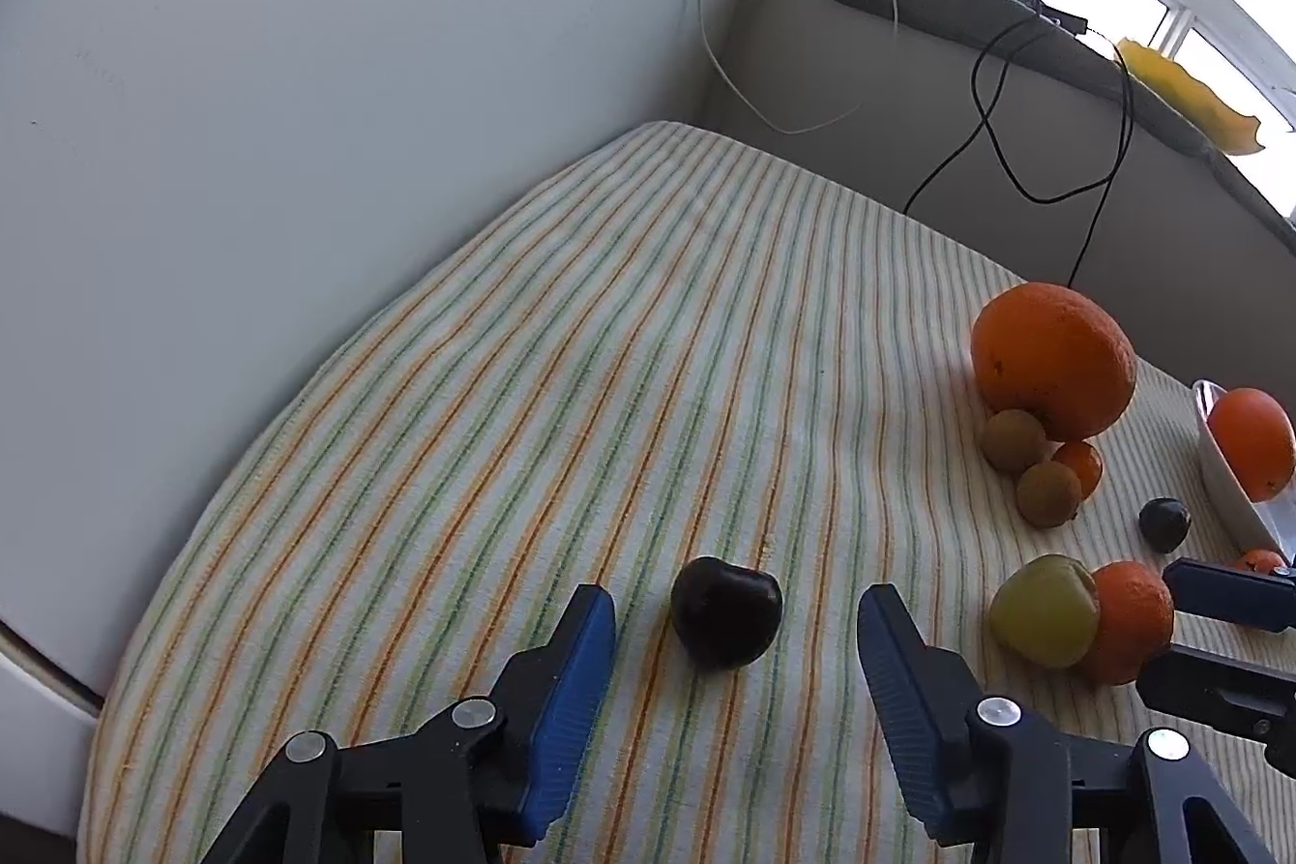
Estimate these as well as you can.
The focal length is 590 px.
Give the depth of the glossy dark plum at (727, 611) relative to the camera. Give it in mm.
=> 120 mm
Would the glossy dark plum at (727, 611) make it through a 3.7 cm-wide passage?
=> Yes
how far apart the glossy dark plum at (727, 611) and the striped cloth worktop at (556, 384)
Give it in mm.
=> 88 mm
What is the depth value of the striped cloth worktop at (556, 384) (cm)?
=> 17 cm
